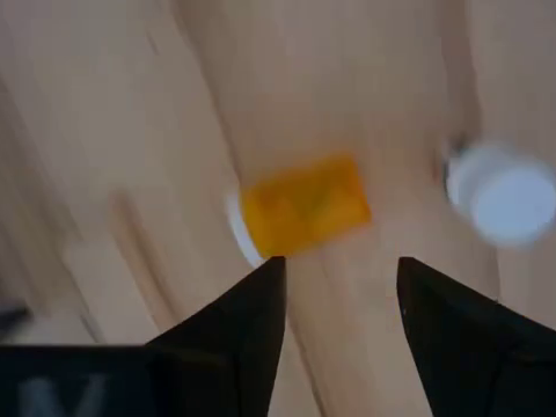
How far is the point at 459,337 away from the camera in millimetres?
68

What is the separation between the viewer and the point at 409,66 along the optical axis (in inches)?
7.66

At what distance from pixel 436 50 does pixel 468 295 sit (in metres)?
0.16

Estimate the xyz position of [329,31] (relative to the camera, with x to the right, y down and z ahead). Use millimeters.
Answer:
(27, -93, 195)

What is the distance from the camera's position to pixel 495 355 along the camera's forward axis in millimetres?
57

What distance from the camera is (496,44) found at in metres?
0.18

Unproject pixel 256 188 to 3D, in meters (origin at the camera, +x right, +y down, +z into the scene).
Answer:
(-0.012, -0.012, 0.227)

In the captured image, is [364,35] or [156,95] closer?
[364,35]

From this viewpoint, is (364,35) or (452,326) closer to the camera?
(452,326)

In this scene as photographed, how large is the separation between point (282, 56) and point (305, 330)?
0.575 feet

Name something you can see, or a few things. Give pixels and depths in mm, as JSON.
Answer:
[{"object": "orange medicine bottle", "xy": [306, 206], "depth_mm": 195}, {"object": "white bottle", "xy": [505, 197], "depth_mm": 145}]

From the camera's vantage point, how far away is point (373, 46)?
0.19m

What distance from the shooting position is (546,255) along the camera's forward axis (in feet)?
0.71

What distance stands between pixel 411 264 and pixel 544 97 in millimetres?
162

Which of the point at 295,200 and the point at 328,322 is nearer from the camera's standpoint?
the point at 295,200

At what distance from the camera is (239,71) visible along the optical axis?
0.685 ft

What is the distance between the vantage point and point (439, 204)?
0.22 metres

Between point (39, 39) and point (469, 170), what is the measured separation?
0.24 meters
